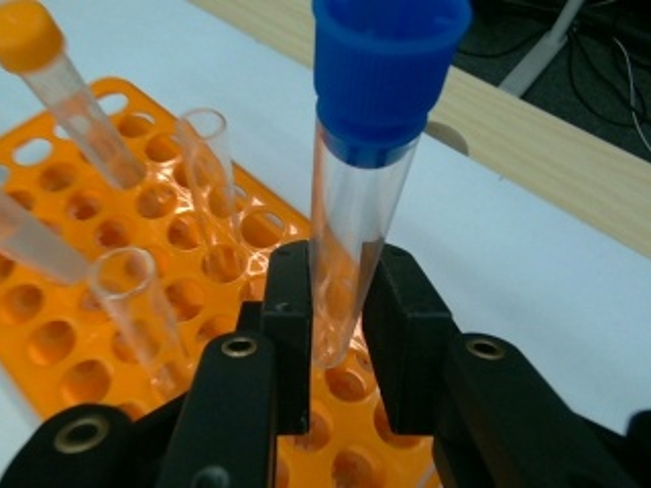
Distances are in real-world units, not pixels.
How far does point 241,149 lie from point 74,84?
13.4 centimetres

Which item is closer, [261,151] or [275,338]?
[275,338]

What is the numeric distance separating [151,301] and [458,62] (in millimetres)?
1488

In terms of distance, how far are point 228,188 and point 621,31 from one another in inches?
68.48

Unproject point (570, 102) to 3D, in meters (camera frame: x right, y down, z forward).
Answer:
(0.700, -0.407, 1.318)

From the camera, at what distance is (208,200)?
146mm

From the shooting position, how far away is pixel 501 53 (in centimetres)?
142.1

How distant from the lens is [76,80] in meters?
0.142

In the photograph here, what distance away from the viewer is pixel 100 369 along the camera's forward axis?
0.156 meters

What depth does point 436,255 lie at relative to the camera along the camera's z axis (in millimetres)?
244

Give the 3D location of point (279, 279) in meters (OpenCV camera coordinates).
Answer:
(-0.009, 0.007, 0.087)

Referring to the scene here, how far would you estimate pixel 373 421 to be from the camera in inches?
6.06

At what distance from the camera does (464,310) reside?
0.752ft

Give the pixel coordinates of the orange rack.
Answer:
(114, 336)

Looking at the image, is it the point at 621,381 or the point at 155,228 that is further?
the point at 621,381

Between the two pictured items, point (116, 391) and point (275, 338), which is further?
point (116, 391)

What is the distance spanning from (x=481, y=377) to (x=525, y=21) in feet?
5.742

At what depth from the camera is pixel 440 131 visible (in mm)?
321
